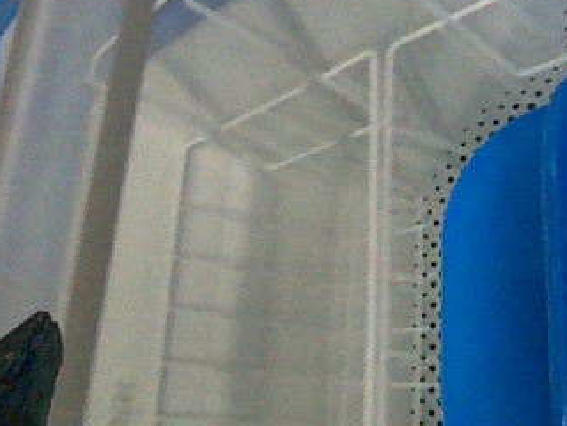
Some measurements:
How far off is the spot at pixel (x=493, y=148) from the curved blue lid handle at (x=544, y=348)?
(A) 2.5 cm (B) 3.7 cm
B

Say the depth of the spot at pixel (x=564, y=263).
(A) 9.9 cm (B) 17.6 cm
A

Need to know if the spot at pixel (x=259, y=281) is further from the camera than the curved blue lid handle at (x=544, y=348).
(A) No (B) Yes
B

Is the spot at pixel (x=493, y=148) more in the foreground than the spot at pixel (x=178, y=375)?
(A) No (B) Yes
B

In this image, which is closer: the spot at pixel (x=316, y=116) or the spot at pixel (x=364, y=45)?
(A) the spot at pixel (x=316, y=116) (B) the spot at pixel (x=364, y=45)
B

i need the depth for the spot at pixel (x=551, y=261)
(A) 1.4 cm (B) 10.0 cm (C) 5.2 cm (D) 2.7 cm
B

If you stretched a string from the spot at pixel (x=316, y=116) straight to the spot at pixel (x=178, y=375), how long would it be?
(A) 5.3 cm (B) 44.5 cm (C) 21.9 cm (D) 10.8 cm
C

